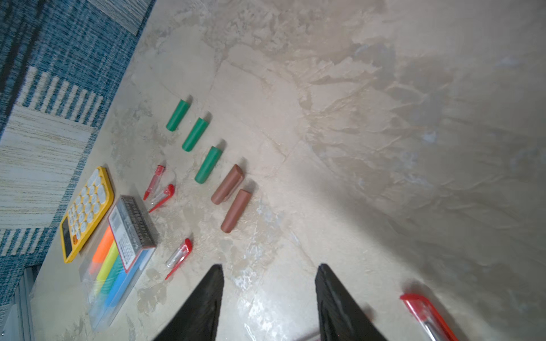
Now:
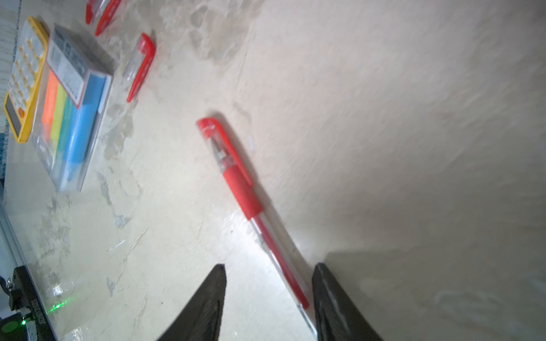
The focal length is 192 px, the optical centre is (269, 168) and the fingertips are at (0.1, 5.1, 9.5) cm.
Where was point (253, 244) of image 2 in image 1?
out of view
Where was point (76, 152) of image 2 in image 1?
[115, 299]
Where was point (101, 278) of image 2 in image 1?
out of view
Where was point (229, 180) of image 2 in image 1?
out of view
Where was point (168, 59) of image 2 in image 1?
[200, 261]
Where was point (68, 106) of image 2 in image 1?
[118, 263]
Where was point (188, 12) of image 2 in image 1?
[219, 237]
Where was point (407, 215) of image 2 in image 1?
out of view
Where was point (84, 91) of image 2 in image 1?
[134, 262]
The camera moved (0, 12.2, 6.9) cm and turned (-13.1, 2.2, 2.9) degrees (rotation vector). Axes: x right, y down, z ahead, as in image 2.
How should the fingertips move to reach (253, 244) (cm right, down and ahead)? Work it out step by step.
Same point in image 1: out of view, so can't triangulate
Depth by eye ≈ 11.6 cm
Right of the camera ≈ -0.9 cm
Down from the camera ≈ 4.3 cm
Offset = (right, down, depth) − fingertips = (-0.9, 4.3, 11.6) − (0.1, 5.1, 9.5) = (-1.0, -0.8, 2.1) cm
Between the fingers? no
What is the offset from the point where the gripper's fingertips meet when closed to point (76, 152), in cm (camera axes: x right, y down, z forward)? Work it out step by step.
Same point in image 1: (115, 299)
Lens distortion: small, but non-square pixels can throw off triangulation
Depth by eye ≈ 19.9 cm
Right of the camera = (x − centre x) × depth / focal length = (76 − 269) × 19.9 / 192 = -20.0 cm
Down from the camera = (y − centre y) × depth / focal length = (152 − 168) × 19.9 / 192 = -1.7 cm
Offset = (right, down, depth) − fingertips = (-20.0, -1.7, 19.9) − (0.1, 5.1, 9.5) = (-20.1, -6.8, 10.4) cm
Between the fingers? no
